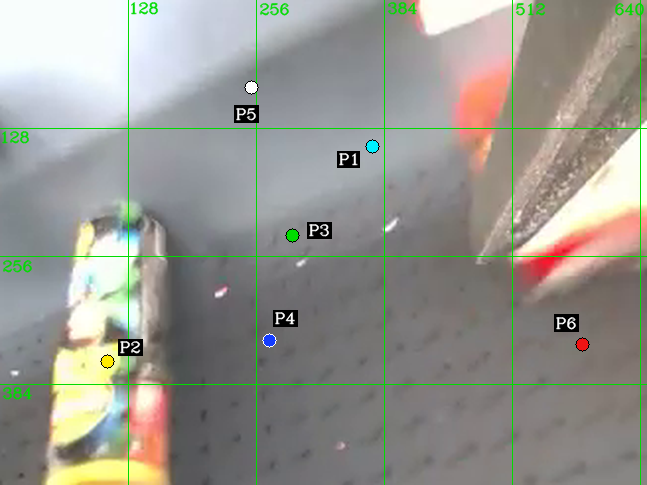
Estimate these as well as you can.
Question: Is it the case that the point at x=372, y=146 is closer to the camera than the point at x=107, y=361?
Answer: No.

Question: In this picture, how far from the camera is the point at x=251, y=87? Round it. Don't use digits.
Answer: Forty-two centimetres.

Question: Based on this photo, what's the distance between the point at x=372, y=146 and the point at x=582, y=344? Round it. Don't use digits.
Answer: Nineteen centimetres.

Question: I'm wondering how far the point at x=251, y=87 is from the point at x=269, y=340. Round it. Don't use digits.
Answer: Eighteen centimetres.

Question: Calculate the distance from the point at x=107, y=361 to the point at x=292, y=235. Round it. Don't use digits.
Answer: Seventeen centimetres.

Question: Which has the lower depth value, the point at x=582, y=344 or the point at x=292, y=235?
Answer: The point at x=582, y=344.

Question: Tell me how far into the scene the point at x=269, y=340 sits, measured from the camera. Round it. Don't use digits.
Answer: Forty-seven centimetres.

